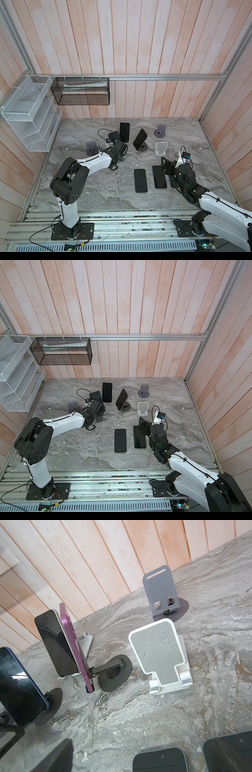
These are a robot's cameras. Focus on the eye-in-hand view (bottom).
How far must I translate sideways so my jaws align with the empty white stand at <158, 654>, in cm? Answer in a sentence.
In the left-right direction, the empty white stand at <158, 654> is displaced from the claw by 2.8 cm to the right.
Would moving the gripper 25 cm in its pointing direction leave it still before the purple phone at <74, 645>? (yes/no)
no
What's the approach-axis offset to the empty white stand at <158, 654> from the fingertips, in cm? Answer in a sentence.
Only counting the approach direction, the empty white stand at <158, 654> is forward of the fingertip plane by 14.3 cm.
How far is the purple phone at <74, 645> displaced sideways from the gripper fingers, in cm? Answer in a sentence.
In the left-right direction, the purple phone at <74, 645> is displaced from the claw by 9.6 cm to the left.
